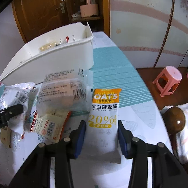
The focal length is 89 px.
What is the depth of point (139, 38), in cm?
70.9
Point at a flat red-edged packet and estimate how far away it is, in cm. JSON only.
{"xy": [50, 127], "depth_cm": 12.8}
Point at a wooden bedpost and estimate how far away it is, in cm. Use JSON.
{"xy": [174, 117], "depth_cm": 22.5}
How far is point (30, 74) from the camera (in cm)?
15.7
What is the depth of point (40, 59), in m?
0.137
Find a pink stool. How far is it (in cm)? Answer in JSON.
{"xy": [168, 81], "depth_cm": 72.4}
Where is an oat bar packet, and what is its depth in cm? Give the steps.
Position in the image: (105, 120)
Edges: (88, 120), (117, 123)
Span in pixels = √((117 - 88)² + (123 - 120)²) = 29 px
Real span ≈ 3.8 cm
Depth = focal length × real span / span in pixels = 89 × 3.8 / 29 = 11.7 cm
